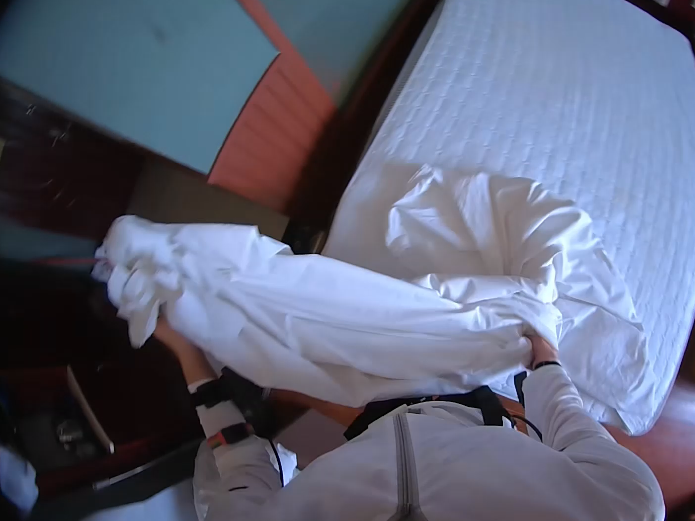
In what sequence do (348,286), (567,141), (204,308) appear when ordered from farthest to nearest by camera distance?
(567,141) → (348,286) → (204,308)

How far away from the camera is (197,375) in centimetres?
41.3

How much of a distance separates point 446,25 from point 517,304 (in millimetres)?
1034

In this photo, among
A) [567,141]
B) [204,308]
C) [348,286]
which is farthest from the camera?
[567,141]

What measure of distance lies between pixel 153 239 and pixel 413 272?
2.046 feet

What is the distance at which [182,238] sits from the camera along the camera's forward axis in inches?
15.34

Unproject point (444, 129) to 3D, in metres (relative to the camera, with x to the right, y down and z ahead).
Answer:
(0.287, -0.404, 0.839)

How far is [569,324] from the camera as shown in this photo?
64.5 cm

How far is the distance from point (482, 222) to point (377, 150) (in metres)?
0.397

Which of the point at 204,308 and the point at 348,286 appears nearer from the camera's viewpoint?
the point at 204,308

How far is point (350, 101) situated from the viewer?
1.218m

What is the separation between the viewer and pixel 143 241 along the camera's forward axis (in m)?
0.345

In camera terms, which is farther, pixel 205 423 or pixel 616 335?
pixel 616 335

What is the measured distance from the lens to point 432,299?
22.32 inches

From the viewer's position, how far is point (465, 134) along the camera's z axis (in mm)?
817

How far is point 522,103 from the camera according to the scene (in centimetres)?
76.0

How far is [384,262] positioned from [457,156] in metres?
0.382

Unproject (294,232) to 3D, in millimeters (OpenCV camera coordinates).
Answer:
(-256, -133, 1446)

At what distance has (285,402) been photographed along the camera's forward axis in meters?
1.395

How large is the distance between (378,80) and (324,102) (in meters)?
0.461

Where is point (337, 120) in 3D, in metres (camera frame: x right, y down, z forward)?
(-0.059, -0.583, 1.189)

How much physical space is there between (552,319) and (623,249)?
0.387 meters
